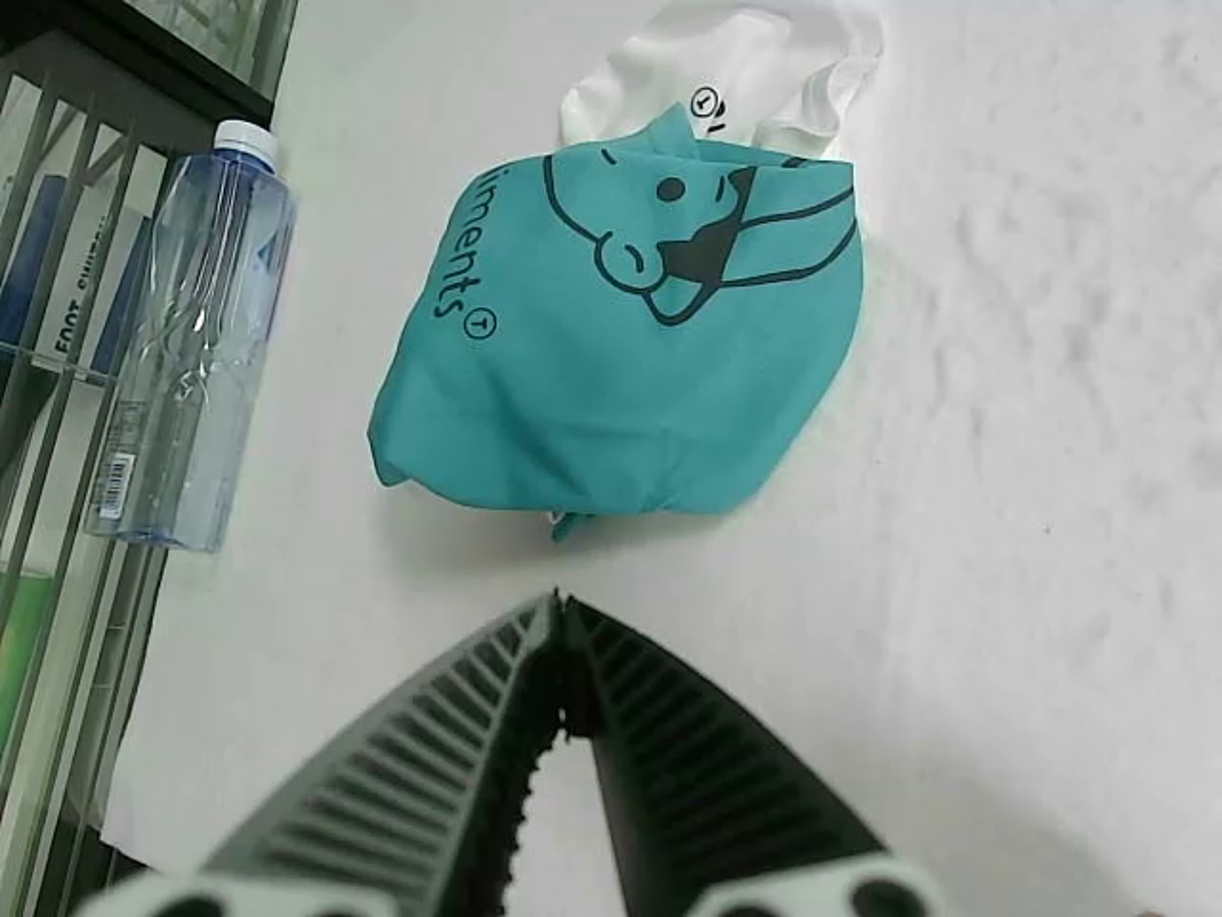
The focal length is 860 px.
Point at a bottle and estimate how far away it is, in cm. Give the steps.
Location: (222, 228)
Edge pixels: (151, 543), (247, 124)
Size in pixels = √((247 - 151)² + (543 - 124)²) = 430 px
Physical size ≈ 23.1 cm
Depth = focal length × physical size / size in pixels = 860 × 23.1 / 430 = 46.2 cm
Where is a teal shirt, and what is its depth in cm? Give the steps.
Location: (625, 339)
Edge pixels: (434, 263), (823, 392)
Size in pixels = √((823 - 434)² + (392 - 263)²) = 410 px
Physical size ≈ 15.2 cm
Depth = focal length × physical size / size in pixels = 860 × 15.2 / 410 = 31.9 cm
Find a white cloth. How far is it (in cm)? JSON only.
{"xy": [766, 71], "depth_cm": 33.7}
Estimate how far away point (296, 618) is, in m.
0.41
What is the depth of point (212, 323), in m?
0.47
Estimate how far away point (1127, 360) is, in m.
0.25
